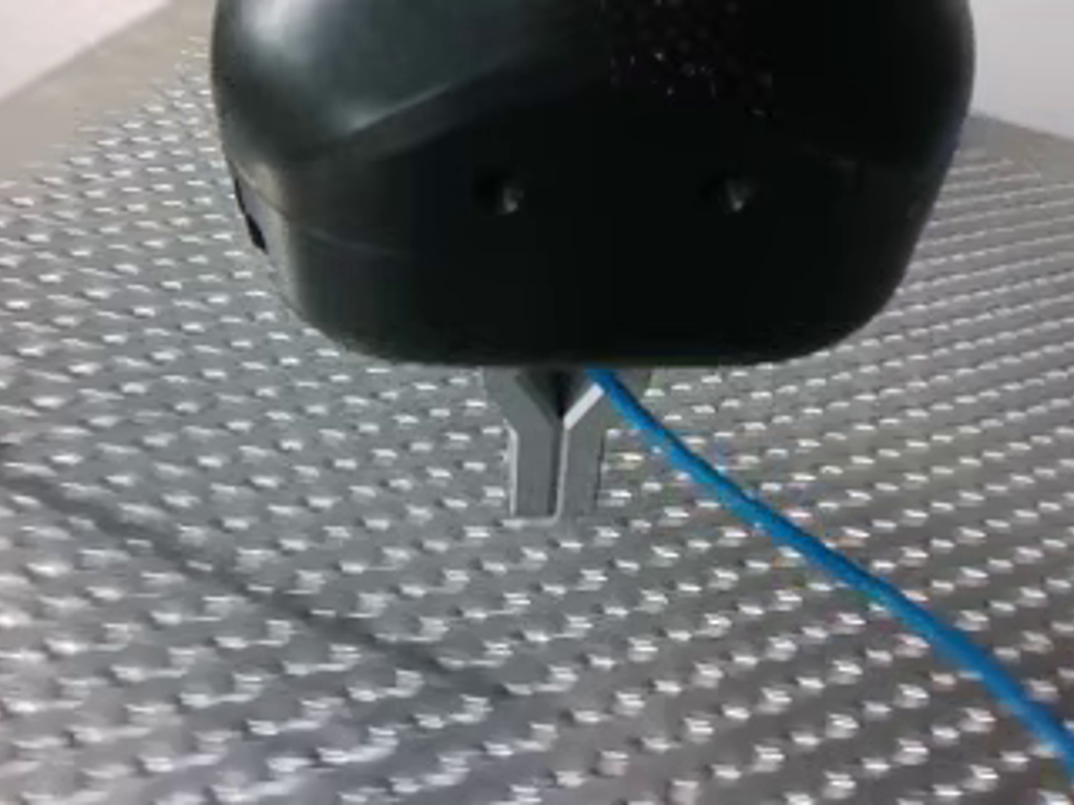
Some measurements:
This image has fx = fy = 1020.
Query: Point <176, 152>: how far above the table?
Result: 0.0 cm.
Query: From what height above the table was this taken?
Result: 25.1 cm.
